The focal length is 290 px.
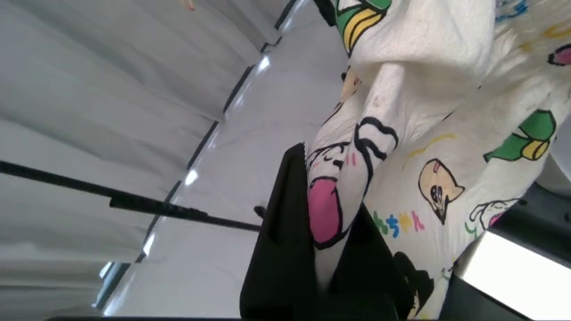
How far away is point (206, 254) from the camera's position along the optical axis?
4.721 ft

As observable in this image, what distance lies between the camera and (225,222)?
0.92 meters

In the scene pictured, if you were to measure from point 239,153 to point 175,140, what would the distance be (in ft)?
1.23

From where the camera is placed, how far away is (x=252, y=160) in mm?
1477

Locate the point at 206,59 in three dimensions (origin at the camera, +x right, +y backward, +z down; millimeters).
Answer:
(-409, -1529, -543)

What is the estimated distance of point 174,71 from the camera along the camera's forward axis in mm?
1438

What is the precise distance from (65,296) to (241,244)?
1020 millimetres

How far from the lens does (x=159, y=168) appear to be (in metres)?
1.58

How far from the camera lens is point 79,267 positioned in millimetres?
1522

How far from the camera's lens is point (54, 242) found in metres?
1.34

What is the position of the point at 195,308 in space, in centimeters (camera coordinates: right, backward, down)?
(-41.8, -136.5, 70.3)

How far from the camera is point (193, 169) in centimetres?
169.5

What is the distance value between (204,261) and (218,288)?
159 millimetres

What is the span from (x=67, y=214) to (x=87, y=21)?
2.879ft

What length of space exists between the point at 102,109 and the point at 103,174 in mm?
324

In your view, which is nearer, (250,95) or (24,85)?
(24,85)

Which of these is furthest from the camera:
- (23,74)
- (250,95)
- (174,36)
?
(250,95)

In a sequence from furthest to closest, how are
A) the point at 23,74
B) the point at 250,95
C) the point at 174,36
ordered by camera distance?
the point at 250,95
the point at 174,36
the point at 23,74

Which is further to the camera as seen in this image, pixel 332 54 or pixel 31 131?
pixel 332 54

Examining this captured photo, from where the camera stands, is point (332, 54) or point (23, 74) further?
point (332, 54)

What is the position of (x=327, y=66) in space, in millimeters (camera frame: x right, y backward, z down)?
(216, -1411, -465)

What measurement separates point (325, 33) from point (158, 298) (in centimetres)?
164.2

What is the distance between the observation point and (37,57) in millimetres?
1059
